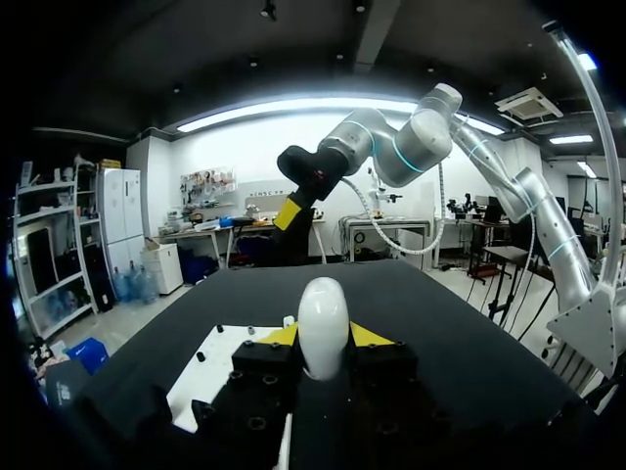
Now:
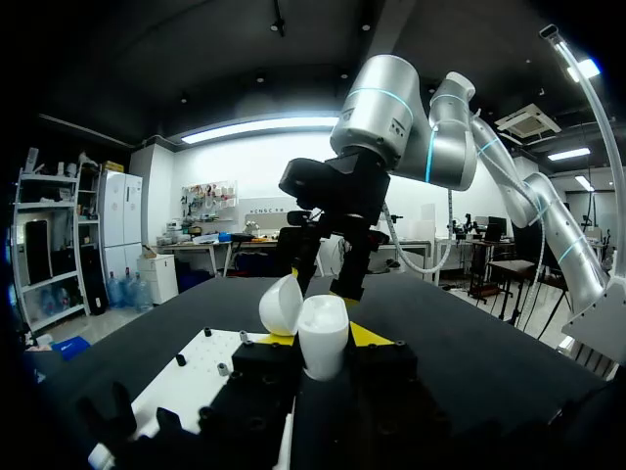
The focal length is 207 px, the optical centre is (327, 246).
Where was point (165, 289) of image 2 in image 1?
[170, 278]
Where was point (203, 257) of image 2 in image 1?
[206, 242]
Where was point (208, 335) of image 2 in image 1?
[221, 331]
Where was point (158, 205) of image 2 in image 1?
[158, 195]
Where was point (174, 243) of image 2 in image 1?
[176, 232]
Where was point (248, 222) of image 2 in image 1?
[249, 206]
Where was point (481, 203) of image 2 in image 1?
[481, 184]
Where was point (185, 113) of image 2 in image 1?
[179, 102]
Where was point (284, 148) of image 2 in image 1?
[280, 129]
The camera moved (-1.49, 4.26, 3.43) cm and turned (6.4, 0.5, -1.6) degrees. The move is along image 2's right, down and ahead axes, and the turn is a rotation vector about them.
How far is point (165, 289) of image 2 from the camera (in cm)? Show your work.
Match in image 1: (170, 278)
Lens distortion: too large to triangulate
Estimated depth ≈ 200.2 cm
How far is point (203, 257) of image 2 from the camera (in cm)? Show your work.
Match in image 1: (206, 242)
Lens distortion: too large to triangulate
Estimated depth ≈ 282.1 cm
